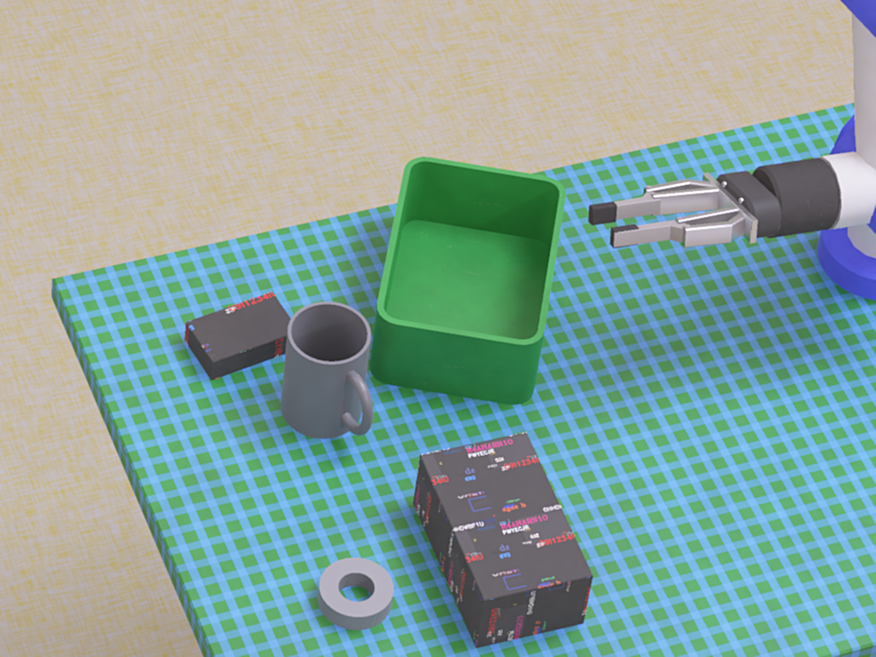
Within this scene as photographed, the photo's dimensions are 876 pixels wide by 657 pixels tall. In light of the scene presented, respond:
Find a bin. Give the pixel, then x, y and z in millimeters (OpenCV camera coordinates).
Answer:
[467, 281], at (28, -45, 3571)

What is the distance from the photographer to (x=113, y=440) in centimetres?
343.7

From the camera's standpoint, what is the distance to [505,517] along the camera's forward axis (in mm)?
3300

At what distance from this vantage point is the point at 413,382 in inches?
136.76

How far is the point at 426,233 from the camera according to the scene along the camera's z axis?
3606 mm

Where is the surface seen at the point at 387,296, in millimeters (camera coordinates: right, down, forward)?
(-47, -29, 3488)

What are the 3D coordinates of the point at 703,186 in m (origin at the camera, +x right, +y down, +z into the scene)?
(0.237, -0.127, 3.397)

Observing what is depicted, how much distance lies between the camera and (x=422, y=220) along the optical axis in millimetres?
3617

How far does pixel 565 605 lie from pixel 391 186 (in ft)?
4.403

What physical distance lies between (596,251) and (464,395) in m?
0.232

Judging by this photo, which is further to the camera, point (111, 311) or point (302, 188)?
point (302, 188)

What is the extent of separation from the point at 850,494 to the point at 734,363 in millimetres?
179

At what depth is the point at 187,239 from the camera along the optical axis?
175.84 inches

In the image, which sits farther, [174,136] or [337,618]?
[174,136]

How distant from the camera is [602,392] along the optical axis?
3.499 meters

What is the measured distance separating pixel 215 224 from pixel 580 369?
1.061 metres

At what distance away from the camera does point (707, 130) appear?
15.315 feet
